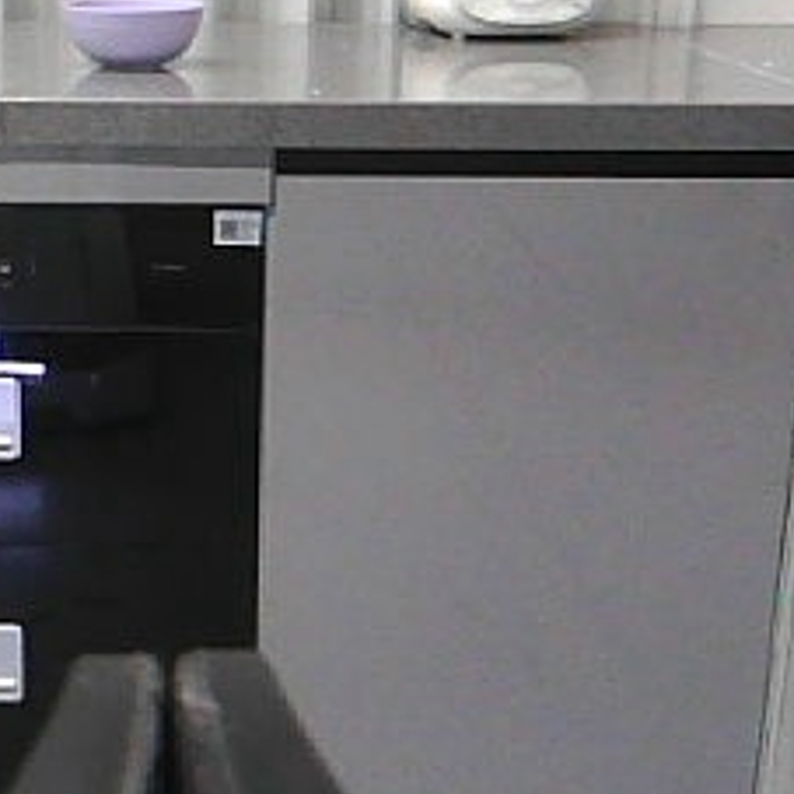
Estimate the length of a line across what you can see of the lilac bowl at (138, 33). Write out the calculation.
Real size ≈ 11.9 cm
Edge pixels: (68, 33), (194, 33)
Size in the image = 194 − 68 = 126 px
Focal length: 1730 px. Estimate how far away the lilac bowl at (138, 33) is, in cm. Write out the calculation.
Distance = focal length × real size ÷ size in the image = 1730 × 11.9 ÷ 126 = 163.4 cm
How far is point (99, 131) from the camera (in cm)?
139.9
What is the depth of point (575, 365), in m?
1.46
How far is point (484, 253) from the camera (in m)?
1.42
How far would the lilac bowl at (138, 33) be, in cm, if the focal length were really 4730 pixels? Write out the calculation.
Distance = focal length × real size ÷ size in the image = 4730 × 11.9 ÷ 126 = 446.7 cm
